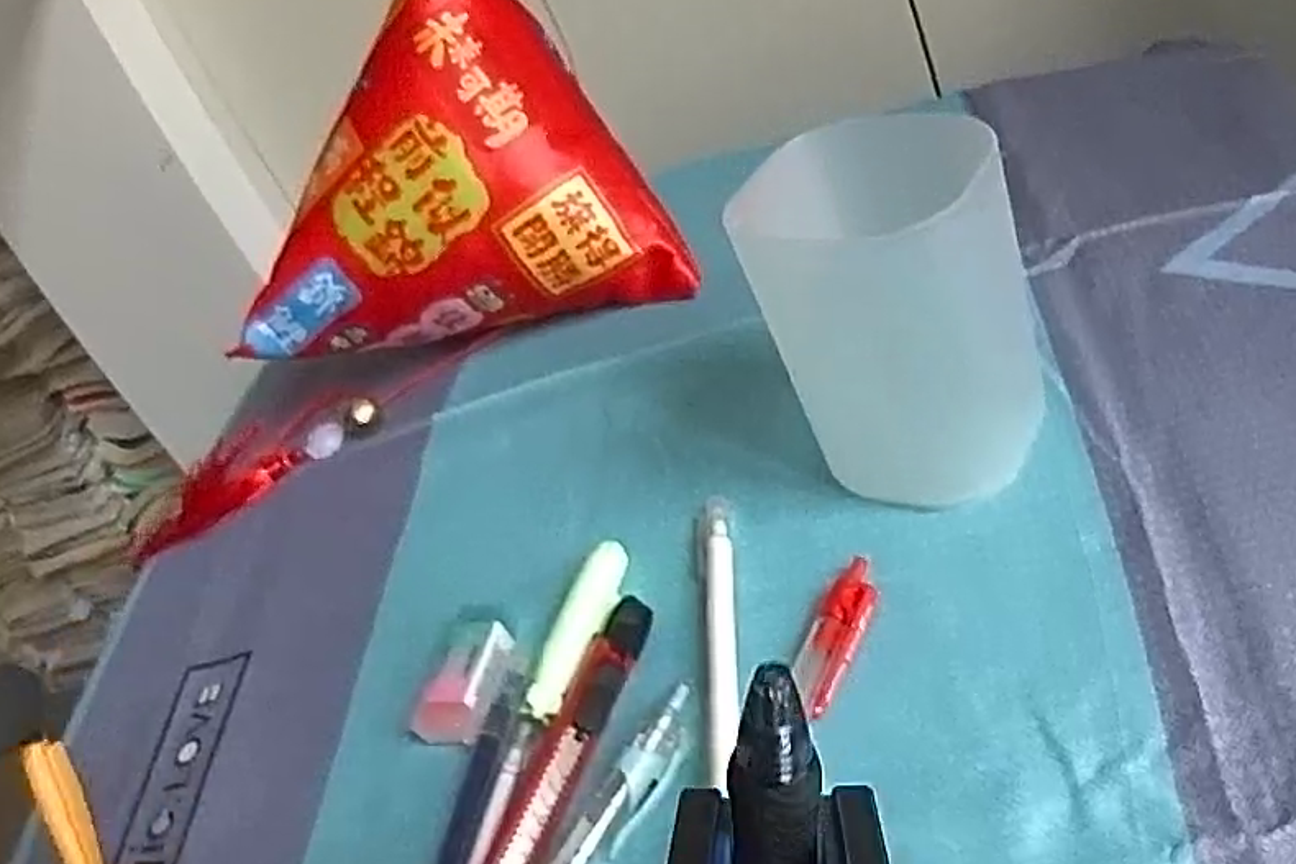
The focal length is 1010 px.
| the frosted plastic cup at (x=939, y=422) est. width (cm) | 7 |
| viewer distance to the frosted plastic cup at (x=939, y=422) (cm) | 27 |
